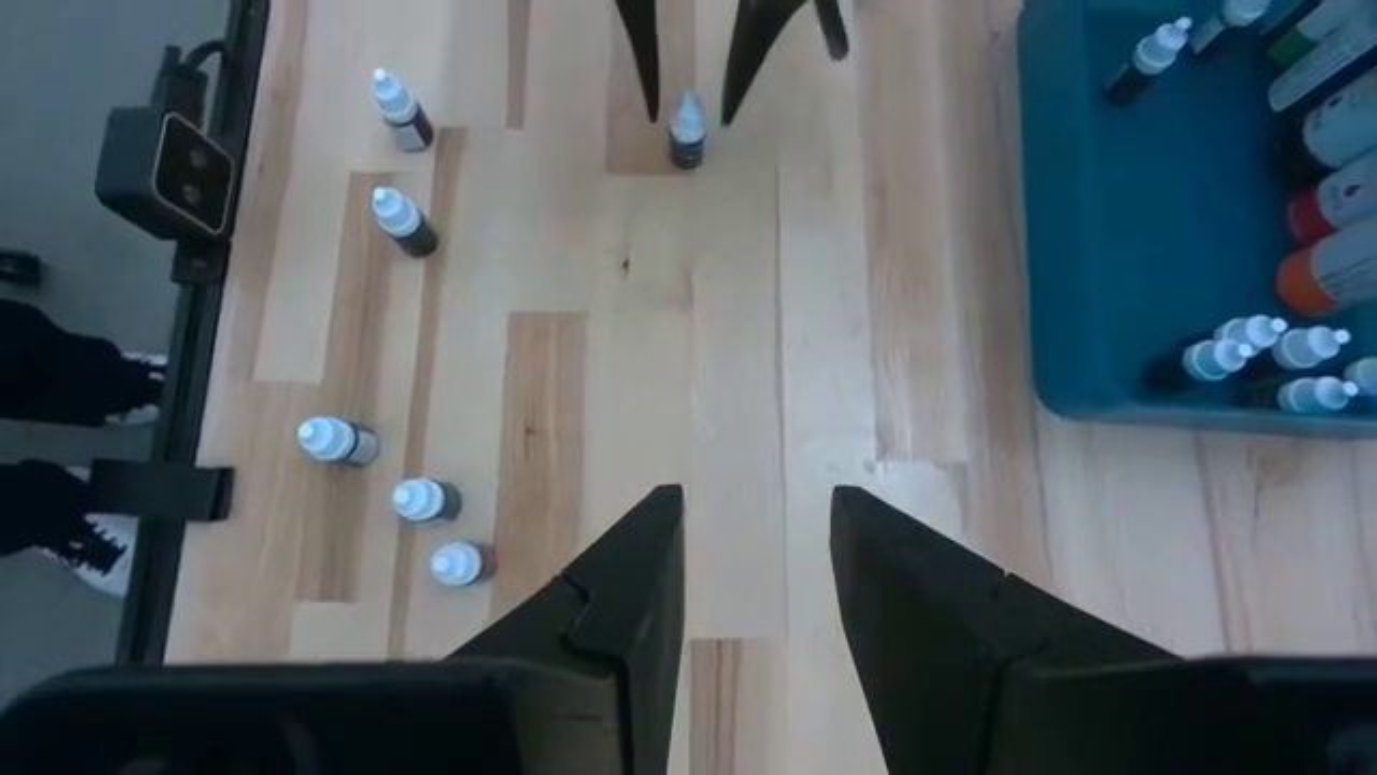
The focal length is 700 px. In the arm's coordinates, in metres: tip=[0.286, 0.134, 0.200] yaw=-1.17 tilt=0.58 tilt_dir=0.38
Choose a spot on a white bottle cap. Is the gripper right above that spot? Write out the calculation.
White bottle cap: at (328, 438)
Where the gripper would land: (708, 536)
Error right in the image ≈ -0.160 m
Error up in the image ≈ 0.038 m
Image right, in the arm's axes = (cos(yaw), sin(yaw)) = (cos(-1.17), sin(-1.17)) = (0.390, -0.921)
Image up, in the arm's axes = (-sin(yaw), cos(yaw)) = (0.921, 0.390)
Move = error right × image right + error up × image up = -0.160 × (0.390, -0.921) + 0.038 × (0.921, 0.390) = (-0.027, 0.162) m
New position = tip + move = (0.286, 0.134) + (-0.027, 0.162) = (0.259, 0.296) m
Length of the move = √((-0.027)² + 0.162²) = 0.164 m
Lined up (within 0.02 m)? 0.164 ≥ 0.02, so no
